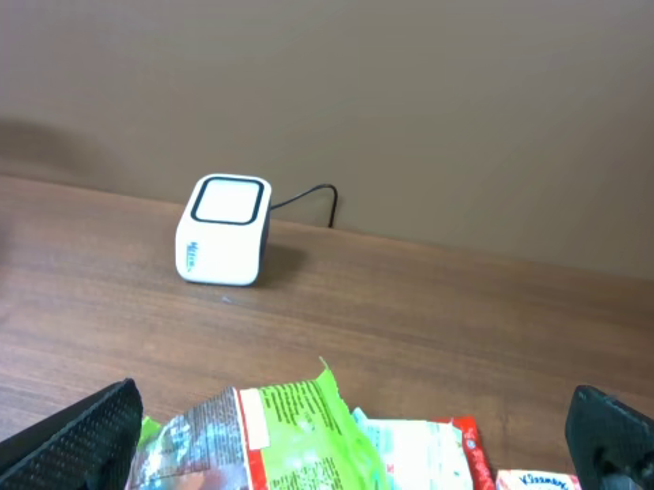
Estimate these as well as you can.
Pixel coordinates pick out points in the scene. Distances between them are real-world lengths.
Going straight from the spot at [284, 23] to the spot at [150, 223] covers 31 cm.
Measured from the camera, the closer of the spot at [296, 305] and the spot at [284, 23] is the spot at [296, 305].
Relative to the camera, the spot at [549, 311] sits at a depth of 48 cm.
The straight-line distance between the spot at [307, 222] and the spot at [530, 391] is 39 cm.
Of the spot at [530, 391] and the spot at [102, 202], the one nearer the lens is the spot at [530, 391].
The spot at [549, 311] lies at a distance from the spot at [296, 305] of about 28 cm.
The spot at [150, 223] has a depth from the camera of 61 cm.
